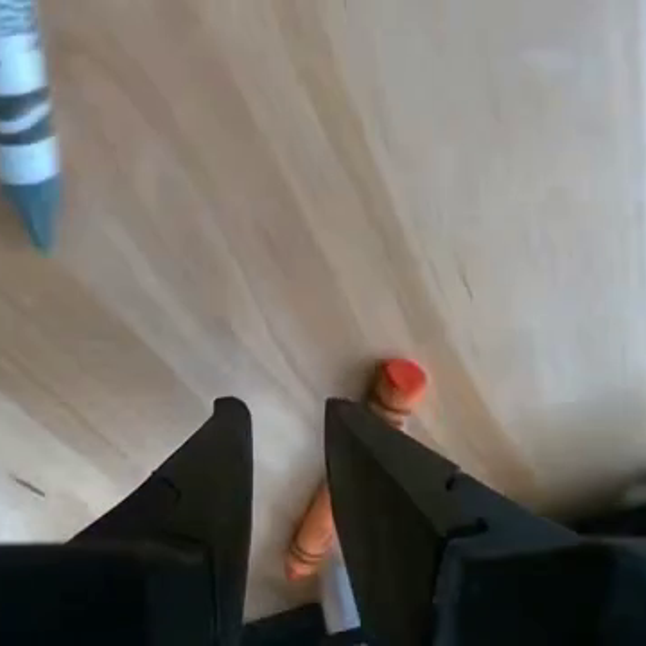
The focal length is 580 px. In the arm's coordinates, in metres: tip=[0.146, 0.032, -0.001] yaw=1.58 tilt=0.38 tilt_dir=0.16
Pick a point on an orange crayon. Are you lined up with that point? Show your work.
Orange crayon: at (307, 537)
Where the gripper would land: (291, 370)
Gap right in the picture ≈ 0.007 m
Gap up in the picture ≈ -0.065 m
Picture right, in the arm's axes = (cos(yaw), sin(yaw)) = (cos(1.58), sin(1.58)) = (-0.009, 1.000)
Picture up, in the arm's axes = (-sin(yaw), cos(yaw)) = (-1.000, -0.009)
Move = gap right * picture right + gap up * picture up = 0.007 * (-0.009, 1.000) + (-0.065) * (-1.000, -0.009) = (0.065, 0.008) m
Goal = tip + move = (0.146, 0.032) + (0.065, 0.008) = (0.211, 0.040) m
Length of the move = sqrt(0.065^2 + 0.008^2) = 0.065 m
Lined up (within 0.02 m)? 0.065 >= 0.02, so no
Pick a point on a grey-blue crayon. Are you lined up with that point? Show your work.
Grey-blue crayon: at (17, 108)
Where the gripper would land: (291, 370)
Gap right in the picture ≈ -0.038 m
Gap up in the picture ≈ 0.058 m
Picture right, in the arm's axes = (cos(yaw), sin(yaw)) = (cos(1.58), sin(1.58)) = (-0.009, 1.000)
Picture up, in the arm's axes = (-sin(yaw), cos(yaw)) = (-1.000, -0.009)
Move = gap right * picture right + gap up * picture up = -0.038 * (-0.009, 1.000) + 0.058 * (-1.000, -0.009) = (-0.058, -0.039) m
Goal = tip + move = (0.146, 0.032) + (-0.058, -0.039) = (0.088, -0.007) m
Length of the move = sqrt((-0.058)^2 + (-0.039)^2) = 0.070 m
Lined up (within 0.02 m)? 0.070 >= 0.02, so no
